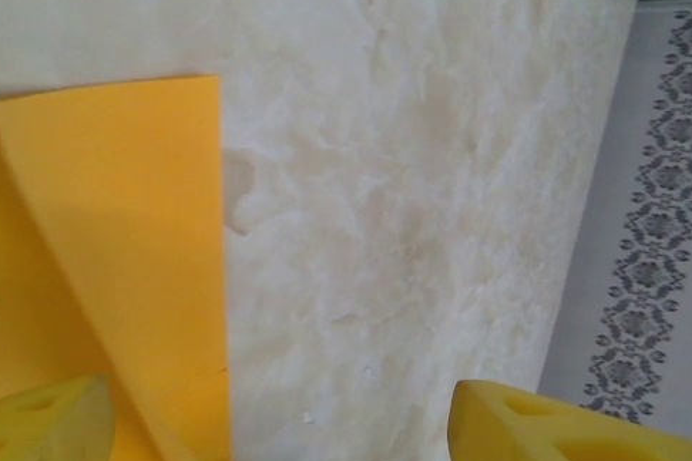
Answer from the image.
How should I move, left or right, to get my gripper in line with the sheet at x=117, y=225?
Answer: Going by the photo, left.
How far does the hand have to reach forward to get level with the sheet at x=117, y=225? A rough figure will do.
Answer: Roughly 0.07 metres.
